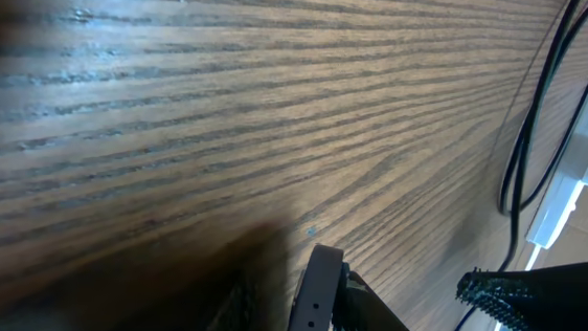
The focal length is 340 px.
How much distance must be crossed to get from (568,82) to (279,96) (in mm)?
299

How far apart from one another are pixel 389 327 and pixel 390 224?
0.091m

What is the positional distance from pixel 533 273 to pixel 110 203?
0.243 metres

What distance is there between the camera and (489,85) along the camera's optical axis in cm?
16.3

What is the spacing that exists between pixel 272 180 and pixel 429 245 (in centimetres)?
14.0

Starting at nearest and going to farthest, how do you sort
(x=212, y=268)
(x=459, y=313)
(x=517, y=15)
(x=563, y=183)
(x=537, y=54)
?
(x=212, y=268) → (x=517, y=15) → (x=537, y=54) → (x=459, y=313) → (x=563, y=183)

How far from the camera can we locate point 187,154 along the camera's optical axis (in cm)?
7.1

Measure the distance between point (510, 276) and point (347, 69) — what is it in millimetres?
193

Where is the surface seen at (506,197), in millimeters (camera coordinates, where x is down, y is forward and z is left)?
(26, 271, -171)

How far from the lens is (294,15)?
75 mm

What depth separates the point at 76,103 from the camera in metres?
0.054

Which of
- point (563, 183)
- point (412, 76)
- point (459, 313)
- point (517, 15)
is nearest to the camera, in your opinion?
point (412, 76)

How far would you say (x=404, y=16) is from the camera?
100mm

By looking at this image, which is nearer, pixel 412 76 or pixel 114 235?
pixel 114 235

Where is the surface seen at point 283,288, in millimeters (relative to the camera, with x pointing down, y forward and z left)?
(41, 113, 4)

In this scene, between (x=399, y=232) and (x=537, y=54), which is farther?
(x=537, y=54)

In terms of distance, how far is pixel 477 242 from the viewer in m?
0.270

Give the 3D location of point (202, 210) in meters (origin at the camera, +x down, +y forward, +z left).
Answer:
(0.010, 0.079, 0.021)

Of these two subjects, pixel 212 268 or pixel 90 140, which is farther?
pixel 212 268

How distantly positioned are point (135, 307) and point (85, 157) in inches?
1.51

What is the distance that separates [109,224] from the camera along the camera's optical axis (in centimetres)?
6.5

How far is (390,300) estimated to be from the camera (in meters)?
0.187

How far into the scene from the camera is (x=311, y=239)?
0.369 ft
